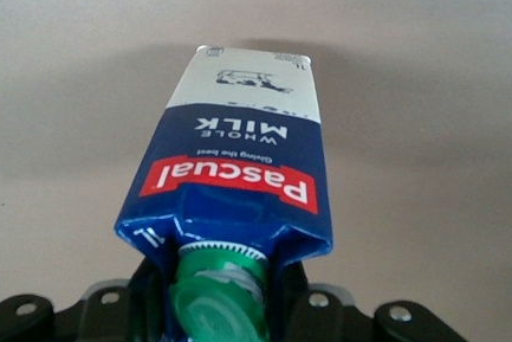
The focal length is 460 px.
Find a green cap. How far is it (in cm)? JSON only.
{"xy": [218, 313], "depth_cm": 12.7}
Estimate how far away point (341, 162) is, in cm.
40.0
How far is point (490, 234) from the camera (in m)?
0.420
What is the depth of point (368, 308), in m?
0.442
